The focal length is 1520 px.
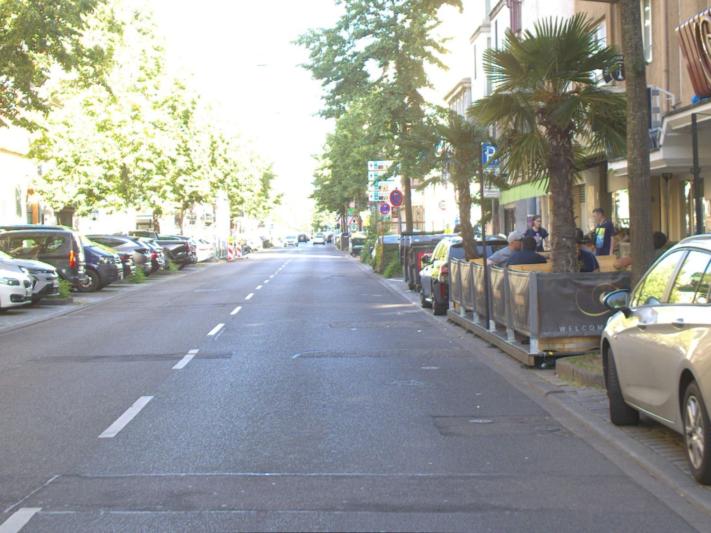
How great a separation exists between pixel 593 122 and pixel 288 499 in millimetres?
9147

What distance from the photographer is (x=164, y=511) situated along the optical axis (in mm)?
8280

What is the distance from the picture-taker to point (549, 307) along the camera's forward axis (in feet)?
54.5

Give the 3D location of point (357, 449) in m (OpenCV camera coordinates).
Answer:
(0.01, 1.26, 10.56)

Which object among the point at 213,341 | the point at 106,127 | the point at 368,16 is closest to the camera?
the point at 213,341

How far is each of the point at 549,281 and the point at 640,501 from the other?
8045 mm

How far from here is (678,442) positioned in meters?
10.7

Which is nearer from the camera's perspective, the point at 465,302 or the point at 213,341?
the point at 213,341

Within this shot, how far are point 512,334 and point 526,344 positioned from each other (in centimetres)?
152

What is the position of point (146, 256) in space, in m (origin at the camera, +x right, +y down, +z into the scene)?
(-6.56, -0.31, 47.68)

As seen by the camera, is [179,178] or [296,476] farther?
[179,178]

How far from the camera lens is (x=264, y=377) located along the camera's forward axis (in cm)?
1581

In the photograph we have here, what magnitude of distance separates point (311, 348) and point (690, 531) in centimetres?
1190

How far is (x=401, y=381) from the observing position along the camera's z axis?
51.0 feet

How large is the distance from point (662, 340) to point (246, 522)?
3.41 meters

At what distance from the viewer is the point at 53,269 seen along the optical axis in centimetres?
3392

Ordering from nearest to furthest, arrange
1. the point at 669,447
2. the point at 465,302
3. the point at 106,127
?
1. the point at 669,447
2. the point at 465,302
3. the point at 106,127

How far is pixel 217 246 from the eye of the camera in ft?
258

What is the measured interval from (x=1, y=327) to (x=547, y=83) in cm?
1211

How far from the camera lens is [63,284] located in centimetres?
3427

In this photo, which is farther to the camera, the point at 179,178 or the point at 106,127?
the point at 179,178

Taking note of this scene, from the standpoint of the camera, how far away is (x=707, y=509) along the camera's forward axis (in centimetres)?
854

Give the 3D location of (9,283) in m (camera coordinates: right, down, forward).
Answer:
(-7.10, 0.34, 31.12)
